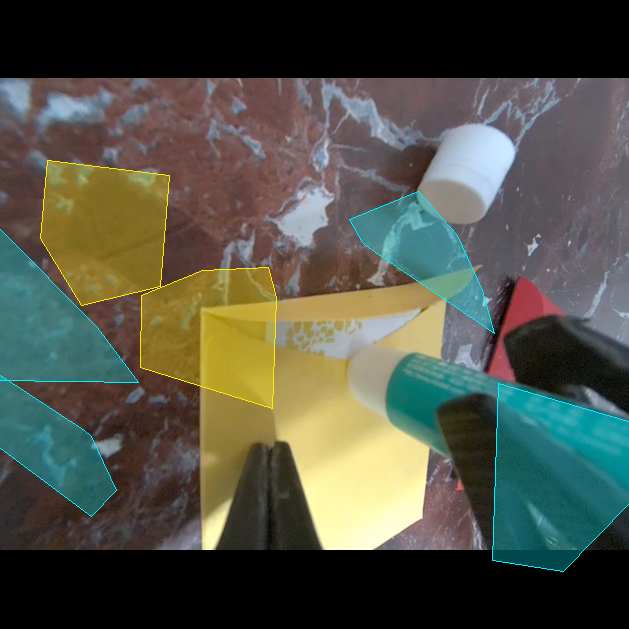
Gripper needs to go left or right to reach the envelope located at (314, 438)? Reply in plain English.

Looks like right.

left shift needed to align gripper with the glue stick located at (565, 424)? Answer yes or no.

No.

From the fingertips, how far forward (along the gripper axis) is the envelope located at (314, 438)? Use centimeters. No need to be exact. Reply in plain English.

1 cm forward.

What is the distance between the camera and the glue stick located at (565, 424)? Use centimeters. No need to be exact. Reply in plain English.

Roughly 6 cm from the viewpoint.

